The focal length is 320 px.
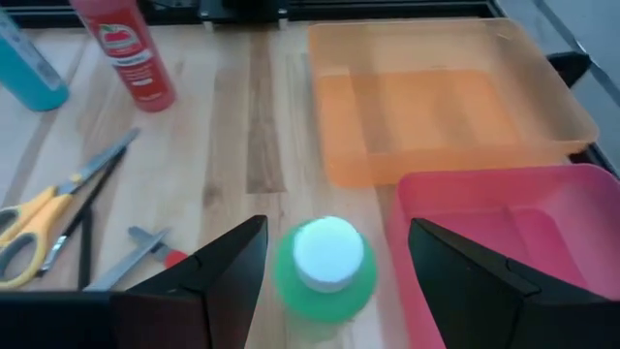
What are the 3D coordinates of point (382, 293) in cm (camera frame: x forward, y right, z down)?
(27.2, 6.2, 10.1)

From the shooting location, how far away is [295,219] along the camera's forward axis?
305 millimetres

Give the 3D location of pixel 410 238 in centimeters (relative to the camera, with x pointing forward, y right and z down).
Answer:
(10.4, 3.3, 2.1)

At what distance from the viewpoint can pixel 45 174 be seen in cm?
32.1

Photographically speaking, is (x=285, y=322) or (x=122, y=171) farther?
(x=122, y=171)

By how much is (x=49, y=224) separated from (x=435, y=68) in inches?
18.54

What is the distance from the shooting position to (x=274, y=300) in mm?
266

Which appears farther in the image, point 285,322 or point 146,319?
point 285,322

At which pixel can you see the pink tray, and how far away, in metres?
[512,241], 0.298 metres

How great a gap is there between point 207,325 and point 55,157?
1.229 feet

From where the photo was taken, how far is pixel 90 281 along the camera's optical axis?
0.27 m

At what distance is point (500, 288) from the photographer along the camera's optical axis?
0.06 meters

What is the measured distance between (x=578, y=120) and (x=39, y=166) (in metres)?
0.55

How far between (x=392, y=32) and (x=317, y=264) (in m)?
0.35

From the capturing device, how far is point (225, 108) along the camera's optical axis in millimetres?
377

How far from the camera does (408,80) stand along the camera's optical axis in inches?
16.19

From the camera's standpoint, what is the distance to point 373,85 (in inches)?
15.94

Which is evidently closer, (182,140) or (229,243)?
(229,243)
